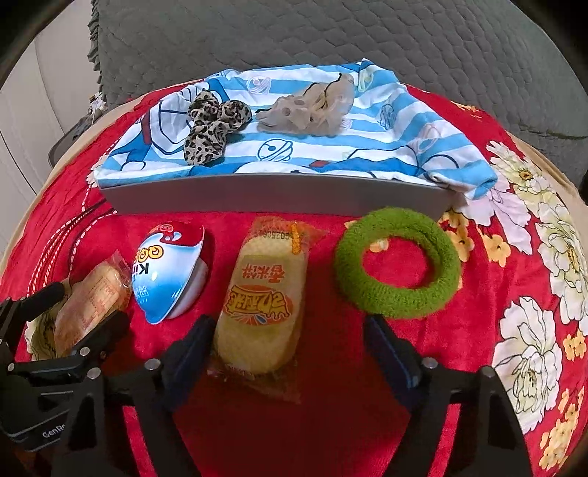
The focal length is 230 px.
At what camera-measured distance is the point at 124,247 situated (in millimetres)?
155

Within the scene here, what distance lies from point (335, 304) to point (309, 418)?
64 millimetres

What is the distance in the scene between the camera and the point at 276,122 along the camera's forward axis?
194 mm

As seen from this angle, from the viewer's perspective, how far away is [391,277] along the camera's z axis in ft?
0.424

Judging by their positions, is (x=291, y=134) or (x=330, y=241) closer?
(x=330, y=241)

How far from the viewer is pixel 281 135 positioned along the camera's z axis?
20.8 centimetres

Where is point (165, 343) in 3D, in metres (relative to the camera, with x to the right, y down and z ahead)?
(-0.078, 0.054, 0.115)

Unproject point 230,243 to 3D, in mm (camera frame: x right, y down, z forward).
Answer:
(-42, -9, 151)

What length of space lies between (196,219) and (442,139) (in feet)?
0.691

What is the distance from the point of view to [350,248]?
0.126 m

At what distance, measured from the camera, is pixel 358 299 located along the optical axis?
11.4 centimetres

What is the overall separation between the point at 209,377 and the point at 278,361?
0.044 metres

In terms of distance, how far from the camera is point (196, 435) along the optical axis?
8.5 cm

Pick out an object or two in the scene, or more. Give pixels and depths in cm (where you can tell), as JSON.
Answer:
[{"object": "yellow rice cracker packet", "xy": [263, 297], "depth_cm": 10.7}, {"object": "grey quilted cushion", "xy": [330, 37]}, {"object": "blue-and-white striped cartoon cloth", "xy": [361, 142], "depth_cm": 20.1}, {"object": "leopard-print scrunchie", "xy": [215, 124], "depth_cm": 17.3}, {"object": "green fuzzy ring", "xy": [398, 262]}, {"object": "grey tray", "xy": [279, 196], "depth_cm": 14.9}]

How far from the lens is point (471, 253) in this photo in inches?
4.85

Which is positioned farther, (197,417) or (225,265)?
(225,265)

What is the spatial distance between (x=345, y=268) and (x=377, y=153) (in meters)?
0.137

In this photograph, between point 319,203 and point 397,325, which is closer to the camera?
point 397,325
